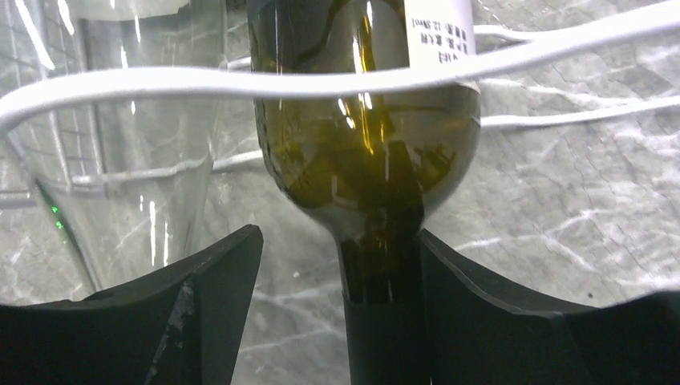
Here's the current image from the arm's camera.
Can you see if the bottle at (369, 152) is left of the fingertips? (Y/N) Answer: N
